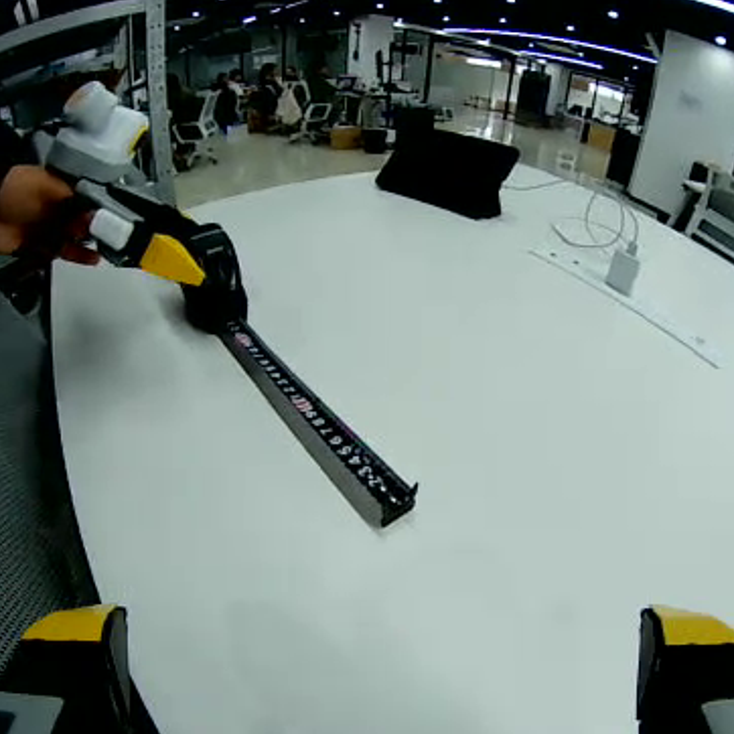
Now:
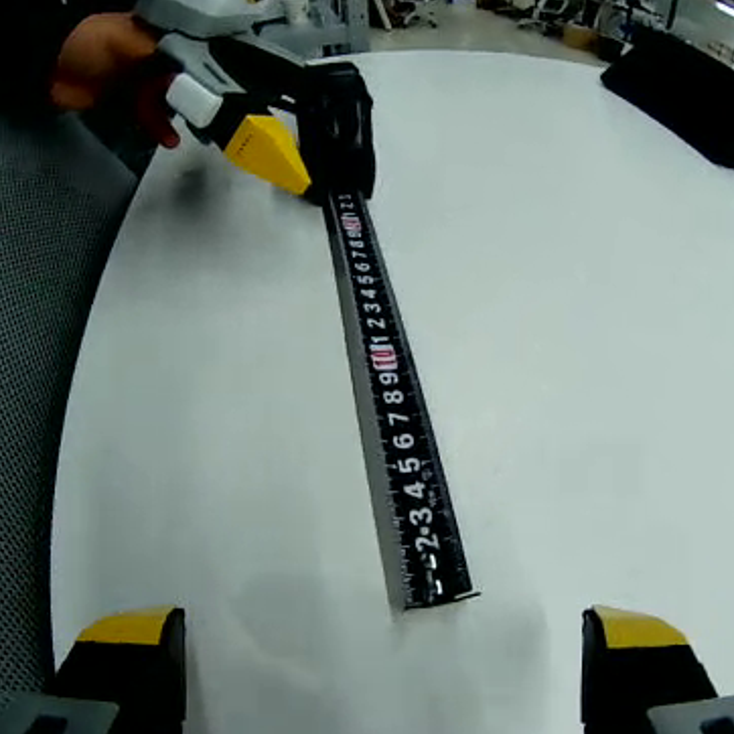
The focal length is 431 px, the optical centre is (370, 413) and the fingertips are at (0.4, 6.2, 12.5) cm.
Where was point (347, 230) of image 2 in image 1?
[243, 342]
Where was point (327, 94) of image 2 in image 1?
[208, 251]
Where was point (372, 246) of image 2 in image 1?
[264, 348]
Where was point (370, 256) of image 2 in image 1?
[266, 355]
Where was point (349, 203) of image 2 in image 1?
[236, 327]
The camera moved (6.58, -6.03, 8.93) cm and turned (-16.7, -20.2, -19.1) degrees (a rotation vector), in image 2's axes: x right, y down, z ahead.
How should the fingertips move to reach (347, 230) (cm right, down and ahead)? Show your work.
Match in image 1: (243, 342)
Lens distortion: small
Without the rotation = (243, 342) rotated by (16.7, 20.2, 19.1) degrees = (446, 192)
Shift in x = 446 - 347 = 99 px
Pixels from centre = 446 - 370 = 76 px
Depth = (focal length · move right - pixels from centre · move ahead) / shift = (431 · 6.58 - 76 · 8.93) / 99 = (2835.98 - 678.68) / 99 = 2157.3 / 99 = 21.8 cm
Right of the camera ≈ -1.2 cm
Down from the camera ≈ -9.9 cm
From the fingertips = (right, down, depth) - fingertips = (-1.2, -9.9, 21.8) - (0.4, 6.2, 12.5) = (-1.6, -16.1, 9.3) cm
Between the fingers? no
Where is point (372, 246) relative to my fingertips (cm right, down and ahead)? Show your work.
Match in image 1: (264, 348)
Lens distortion: small
Without the rotation = (264, 348) rotated by (16.7, 20.2, 19.1) degrees = (466, 204)
Shift in x = 466 - 372 = 94 px
Pixels from centre = 466 - 370 = 96 px
Depth = (focal length · move right - pixels from centre · move ahead) / shift = (431 · 6.58 - 96 · 8.93) / 94 = (2835.98 - 857.28) / 94 = 1978.7 / 94 = 21.1 cm
Right of the camera ≈ 0.1 cm
Down from the camera ≈ -8.6 cm
From the fingertips = (right, down, depth) - fingertips = (0.1, -8.6, 21.1) - (0.4, 6.2, 12.5) = (-0.3, -14.8, 8.6) cm
Between the fingers? no
